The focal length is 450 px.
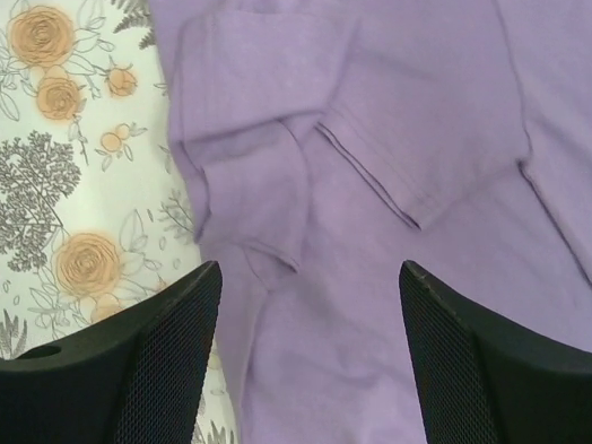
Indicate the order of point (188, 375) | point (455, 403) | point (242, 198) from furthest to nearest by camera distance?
point (242, 198) > point (188, 375) > point (455, 403)

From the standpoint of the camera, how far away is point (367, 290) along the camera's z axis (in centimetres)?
27.7

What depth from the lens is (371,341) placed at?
274mm

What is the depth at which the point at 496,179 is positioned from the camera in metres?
0.28

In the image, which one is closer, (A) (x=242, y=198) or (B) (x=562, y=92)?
(A) (x=242, y=198)

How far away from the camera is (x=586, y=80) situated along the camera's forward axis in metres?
0.29

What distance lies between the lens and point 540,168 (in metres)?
0.29

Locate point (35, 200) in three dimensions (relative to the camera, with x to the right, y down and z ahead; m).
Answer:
(-0.160, -0.013, 0.277)

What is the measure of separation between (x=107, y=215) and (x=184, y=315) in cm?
19.3

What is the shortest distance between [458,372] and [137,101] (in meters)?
0.26

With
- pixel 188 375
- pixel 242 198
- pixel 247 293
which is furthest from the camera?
pixel 247 293

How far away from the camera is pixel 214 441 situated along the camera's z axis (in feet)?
0.91

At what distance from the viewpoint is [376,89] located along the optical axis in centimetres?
28.0

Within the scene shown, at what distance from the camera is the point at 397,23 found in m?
0.28

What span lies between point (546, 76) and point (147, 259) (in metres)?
0.29

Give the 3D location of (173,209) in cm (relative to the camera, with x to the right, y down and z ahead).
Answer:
(-7.6, -0.8, 28.0)

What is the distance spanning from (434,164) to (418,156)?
0.038 ft

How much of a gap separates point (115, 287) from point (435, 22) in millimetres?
264

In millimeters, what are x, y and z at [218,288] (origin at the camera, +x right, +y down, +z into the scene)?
(-25, 22, 148)

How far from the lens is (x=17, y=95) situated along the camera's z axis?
27.9 cm

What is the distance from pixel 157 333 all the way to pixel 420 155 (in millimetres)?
227

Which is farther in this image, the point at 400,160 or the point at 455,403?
the point at 400,160

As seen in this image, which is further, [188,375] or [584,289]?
[584,289]
